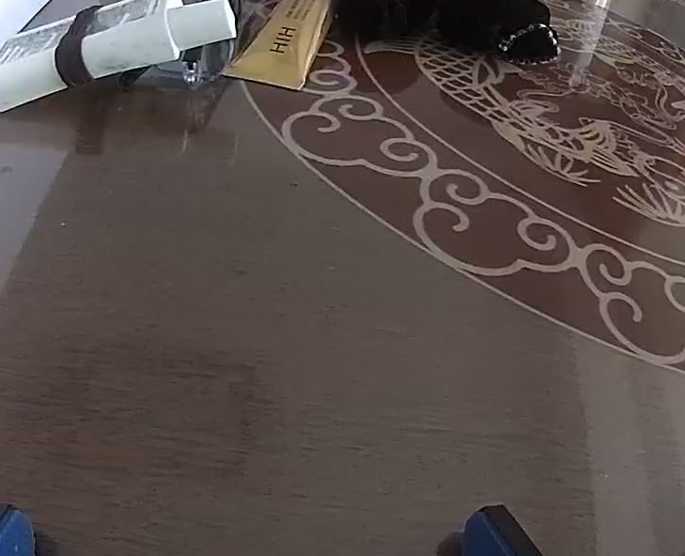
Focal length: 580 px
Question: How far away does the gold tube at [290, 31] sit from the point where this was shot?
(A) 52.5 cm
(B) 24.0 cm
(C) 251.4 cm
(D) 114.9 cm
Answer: B

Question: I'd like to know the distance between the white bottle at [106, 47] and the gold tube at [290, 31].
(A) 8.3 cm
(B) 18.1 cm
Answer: A

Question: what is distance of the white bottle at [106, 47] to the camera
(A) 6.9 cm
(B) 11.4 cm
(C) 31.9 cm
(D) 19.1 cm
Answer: D

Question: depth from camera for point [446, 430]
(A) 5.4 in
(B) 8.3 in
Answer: A

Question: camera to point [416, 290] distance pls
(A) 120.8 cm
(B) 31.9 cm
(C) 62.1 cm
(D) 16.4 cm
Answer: D

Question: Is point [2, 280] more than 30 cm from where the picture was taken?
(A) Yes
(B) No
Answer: B

